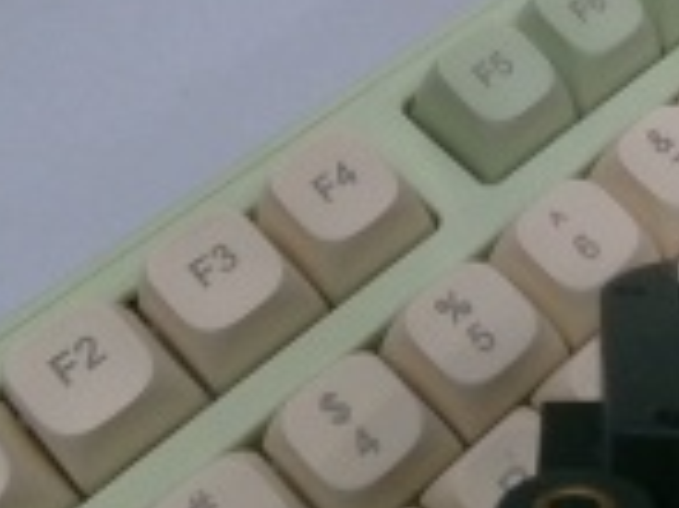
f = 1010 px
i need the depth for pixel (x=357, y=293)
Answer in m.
About 0.137 m.
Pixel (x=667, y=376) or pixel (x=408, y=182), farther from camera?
That's pixel (x=408, y=182).
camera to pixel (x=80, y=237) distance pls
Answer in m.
0.190 m.
